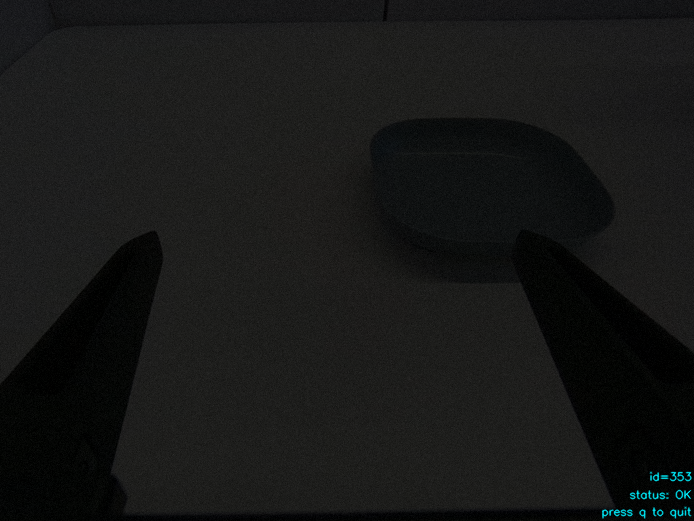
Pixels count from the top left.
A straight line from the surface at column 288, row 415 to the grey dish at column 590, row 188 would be 25.5 cm long.
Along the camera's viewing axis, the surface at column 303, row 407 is 21.1 cm out.
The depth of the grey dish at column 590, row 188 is 32.9 cm.
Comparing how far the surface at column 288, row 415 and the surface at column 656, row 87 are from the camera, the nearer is the surface at column 288, row 415.
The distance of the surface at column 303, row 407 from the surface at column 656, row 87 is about 50.4 cm.
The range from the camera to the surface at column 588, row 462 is 19.7 cm.
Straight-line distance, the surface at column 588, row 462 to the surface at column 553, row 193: 20.2 cm.
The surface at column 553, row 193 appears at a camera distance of 34.4 cm.
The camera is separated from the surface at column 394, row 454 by 19.5 cm.
